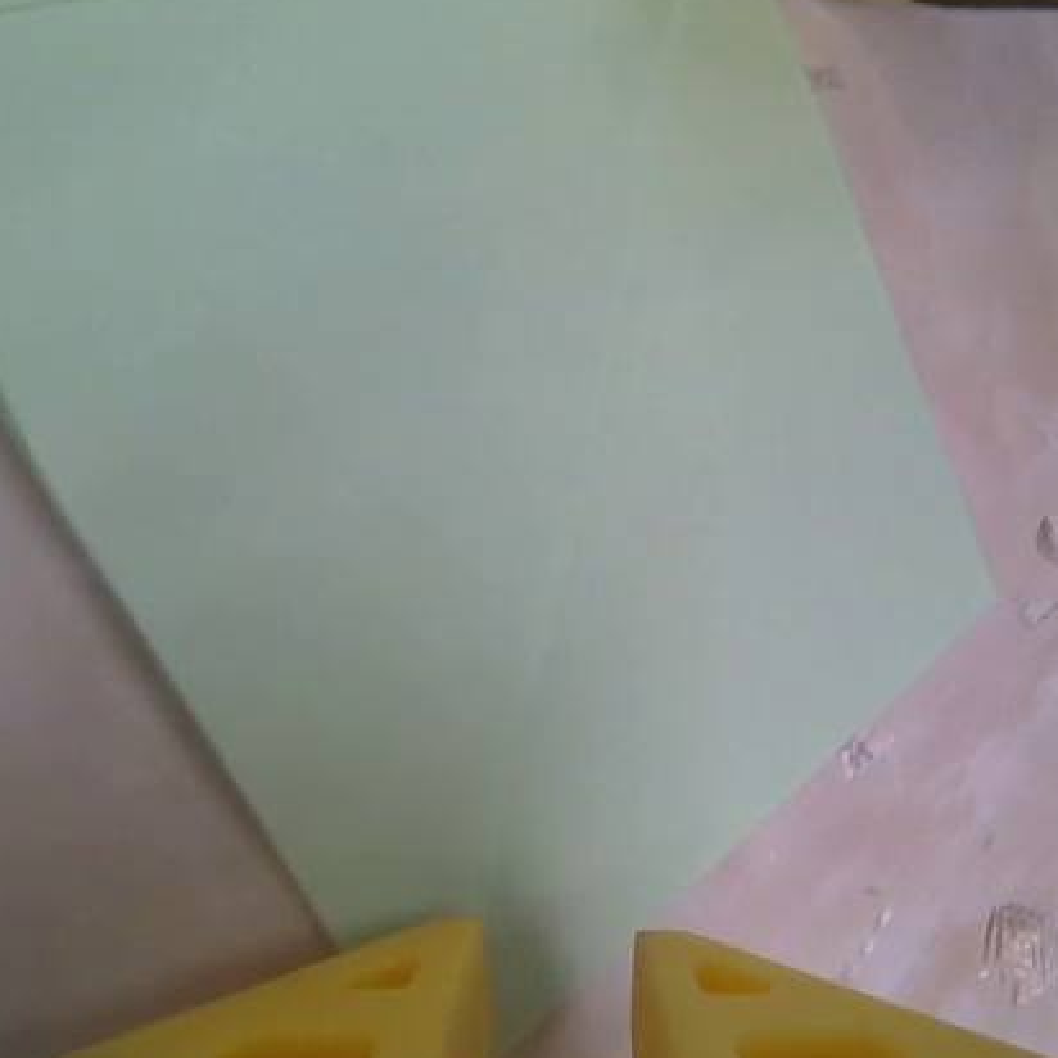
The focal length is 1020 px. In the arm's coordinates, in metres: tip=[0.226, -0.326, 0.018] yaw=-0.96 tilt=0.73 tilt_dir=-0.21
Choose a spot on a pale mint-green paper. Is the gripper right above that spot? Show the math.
Pale mint-green paper: at (430, 329)
Spot straight below the gripper: (526, 959)
Gap right in the image ≈ -0.011 m
Gap up in the image ≈ 0.060 m
Image right, in the arm's axes = (cos(yaw), sin(yaw)) = (cos(-0.96), sin(-0.96)) = (0.574, -0.819)
Image up, in the arm's axes = (-sin(yaw), cos(yaw)) = (0.819, 0.574)
Move = gap right × image right + gap up × image up = -0.011 × (0.574, -0.819) + 0.060 × (0.819, 0.574) = (0.043, 0.043) m
Target = tip + move = (0.226, -0.326) + (0.043, 0.043) = (0.269, -0.283) m
Distance to move = √(0.043² + 0.043²) = 0.061 m
Lined up (within 0.02 m)? 0.061 ≥ 0.02, so no
